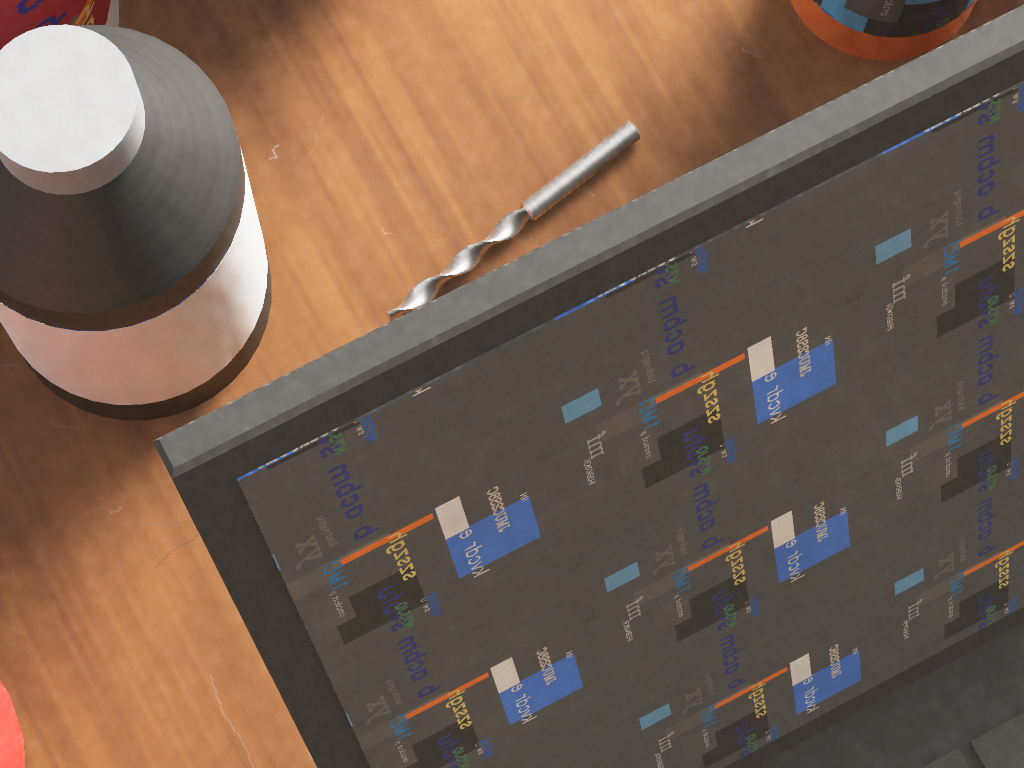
Q1. Tell me: the point at (40, 16) or the point at (969, 130), which is nearer the camera? Reply in plain English.
A1. Comparing how far the point at (40, 16) and the point at (969, 130) are from the camera, the nearer is the point at (969, 130).

Q2. Tell me the distance from the viewpoint to the bottle at (125, 223). Reply in plain English.
A2. In camera coordinates, the bottle at (125, 223) has a depth of 522 millimeters.

Q3. How far is the point at (0, 340) located from the bottle at (125, 223)? Reply in plain English.
A3. The point at (0, 340) and the bottle at (125, 223) are 113 millimeters apart.

Q4. Tell me the distance between the camera and the point at (480, 257). Reply in plain English.
A4. The camera is separated from the point at (480, 257) by 627 millimeters.

